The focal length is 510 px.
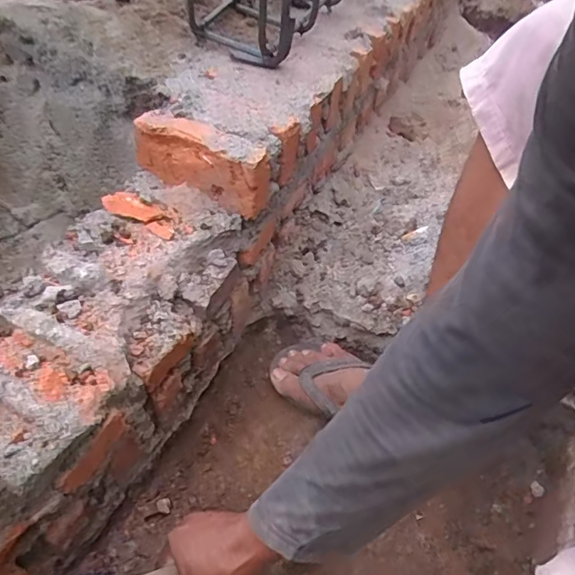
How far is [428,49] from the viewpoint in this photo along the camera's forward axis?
1142 mm

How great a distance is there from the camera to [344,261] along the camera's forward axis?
71.7 cm

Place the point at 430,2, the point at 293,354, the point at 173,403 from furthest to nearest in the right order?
the point at 430,2 → the point at 293,354 → the point at 173,403

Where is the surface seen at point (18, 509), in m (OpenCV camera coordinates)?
(-0.195, 0.162, 0.370)

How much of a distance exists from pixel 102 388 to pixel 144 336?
2.99 inches

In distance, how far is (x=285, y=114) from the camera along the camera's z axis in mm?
599

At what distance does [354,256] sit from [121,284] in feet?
1.13

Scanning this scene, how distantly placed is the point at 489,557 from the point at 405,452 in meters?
0.32

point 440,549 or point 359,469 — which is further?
point 440,549

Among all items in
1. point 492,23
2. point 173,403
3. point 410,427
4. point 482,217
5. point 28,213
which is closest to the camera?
point 410,427

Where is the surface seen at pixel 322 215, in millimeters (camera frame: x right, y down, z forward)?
(51, -107, 753)

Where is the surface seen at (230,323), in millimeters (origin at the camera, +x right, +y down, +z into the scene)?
(-71, 44, 629)

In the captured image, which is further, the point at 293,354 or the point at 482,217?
the point at 293,354

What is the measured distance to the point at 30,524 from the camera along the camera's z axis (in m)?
0.39

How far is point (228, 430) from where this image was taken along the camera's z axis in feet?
2.09

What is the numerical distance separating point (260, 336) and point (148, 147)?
0.972 ft

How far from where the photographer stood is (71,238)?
531 mm

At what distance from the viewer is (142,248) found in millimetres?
539

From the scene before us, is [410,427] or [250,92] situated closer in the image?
[410,427]

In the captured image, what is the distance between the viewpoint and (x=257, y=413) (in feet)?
2.18

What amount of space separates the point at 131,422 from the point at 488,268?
0.35 metres

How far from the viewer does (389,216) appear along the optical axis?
2.496 ft

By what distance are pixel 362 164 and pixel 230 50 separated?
28.9 centimetres
